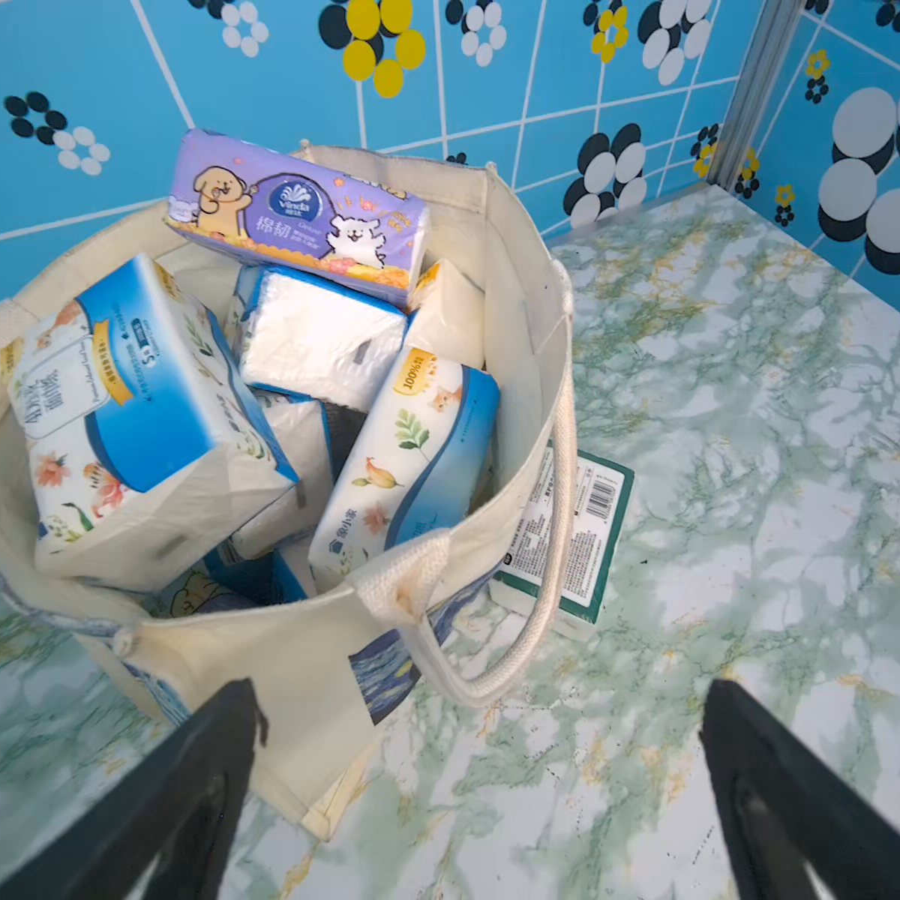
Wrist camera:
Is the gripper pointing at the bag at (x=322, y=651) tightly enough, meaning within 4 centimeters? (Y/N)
N.

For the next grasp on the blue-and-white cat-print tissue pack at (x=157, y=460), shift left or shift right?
Easy: left.

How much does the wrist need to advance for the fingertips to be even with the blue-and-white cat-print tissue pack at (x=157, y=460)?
About 11.7 centimeters.

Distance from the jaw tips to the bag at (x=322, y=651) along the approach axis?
The bag at (x=322, y=651) is 8.1 centimeters ahead.

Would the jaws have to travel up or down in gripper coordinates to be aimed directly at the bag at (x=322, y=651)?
Move down.

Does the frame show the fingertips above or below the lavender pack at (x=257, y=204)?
The fingertips appear below the lavender pack at (x=257, y=204) in the frame.

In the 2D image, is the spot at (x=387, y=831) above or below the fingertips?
The spot at (x=387, y=831) appears below the fingertips in the 2D image.

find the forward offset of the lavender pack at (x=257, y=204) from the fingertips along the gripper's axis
Still 23.3 centimeters.

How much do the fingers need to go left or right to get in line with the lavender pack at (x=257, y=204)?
Looks like 11.5 centimeters left.

